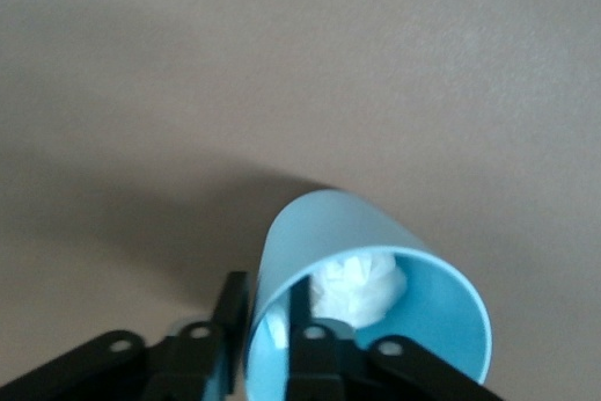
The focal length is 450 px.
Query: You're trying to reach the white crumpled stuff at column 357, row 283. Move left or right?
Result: It's right for the white crumpled stuff at column 357, row 283.
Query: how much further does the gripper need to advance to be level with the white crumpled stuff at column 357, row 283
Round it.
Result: Still 2 centimetres.
